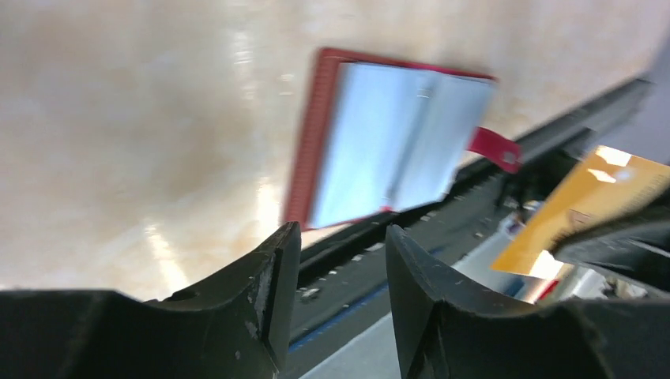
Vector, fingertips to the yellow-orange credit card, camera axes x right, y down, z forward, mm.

132, -23, 12

